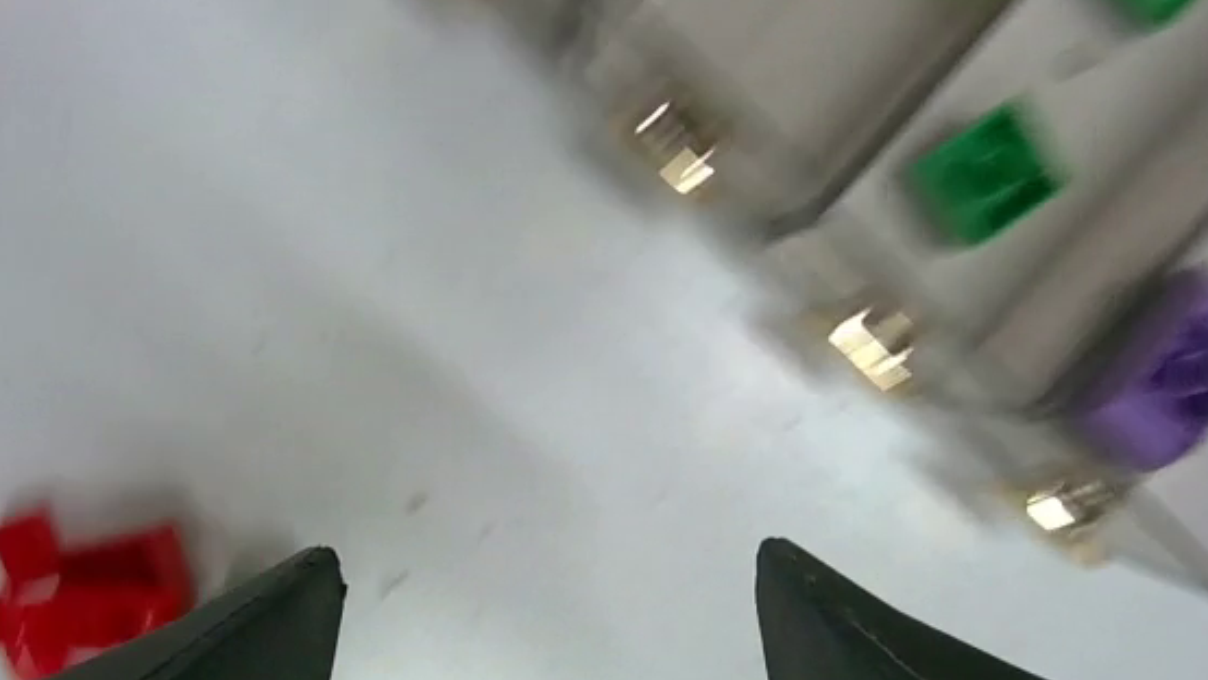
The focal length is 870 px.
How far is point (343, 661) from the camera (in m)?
0.29
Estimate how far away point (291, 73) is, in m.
0.26
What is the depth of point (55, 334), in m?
0.27
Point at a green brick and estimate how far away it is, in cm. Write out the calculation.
Position in the image: (988, 175)
Opposite edges: (955, 135), (1013, 222)
Size in the image = sqrt((1013 - 955)^2 + (222 - 135)^2) = 105 px
Physical size: about 3.2 cm
Distance from the camera = focal length * physical size / size in the image = 870 * 3.2 / 105 = 26.5 cm
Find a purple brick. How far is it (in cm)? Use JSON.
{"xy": [1172, 380], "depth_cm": 26.7}
